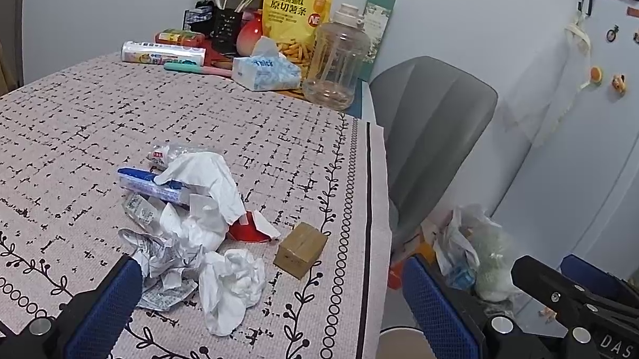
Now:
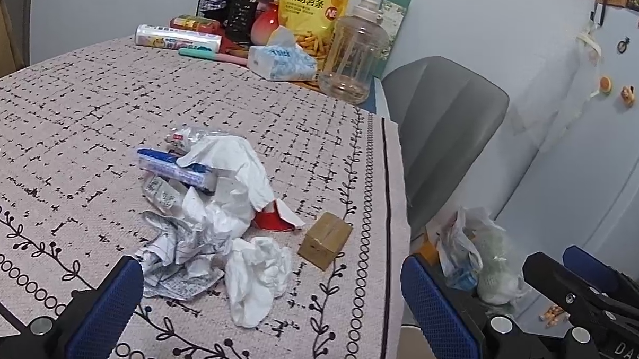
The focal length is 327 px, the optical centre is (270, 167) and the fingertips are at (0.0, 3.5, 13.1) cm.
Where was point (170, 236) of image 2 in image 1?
[145, 252]
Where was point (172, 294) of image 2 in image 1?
[150, 305]
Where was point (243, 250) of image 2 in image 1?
[214, 263]
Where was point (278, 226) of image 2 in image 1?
[254, 237]
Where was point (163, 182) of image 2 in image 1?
[142, 200]
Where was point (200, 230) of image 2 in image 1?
[170, 246]
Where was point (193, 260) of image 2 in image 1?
[166, 274]
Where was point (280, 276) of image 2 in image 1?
[253, 286]
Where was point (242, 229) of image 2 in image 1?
[217, 242]
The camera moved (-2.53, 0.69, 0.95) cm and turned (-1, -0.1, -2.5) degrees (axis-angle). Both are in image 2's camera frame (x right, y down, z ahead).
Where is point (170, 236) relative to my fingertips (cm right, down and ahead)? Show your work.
In image 1: (145, 252)
Lens distortion: too large to triangulate
Estimated depth ≈ 20.8 cm
Right of the camera ≈ -6.7 cm
Down from the camera ≈ 4.6 cm
From the fingertips = (right, down, depth) - fingertips = (-6.7, 4.6, 20.8) - (0.0, 3.5, 13.1) = (-6.7, 1.1, 7.7) cm
Between the fingers? no
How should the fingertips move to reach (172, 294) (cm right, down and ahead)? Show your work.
In image 1: (150, 305)
Lens distortion: too large to triangulate
Estimated depth ≈ 21.4 cm
Right of the camera ≈ -7.0 cm
Down from the camera ≈ 9.1 cm
From the fingertips = (right, down, depth) - fingertips = (-7.0, 9.1, 21.4) - (0.0, 3.5, 13.1) = (-7.0, 5.6, 8.3) cm
Between the fingers? no
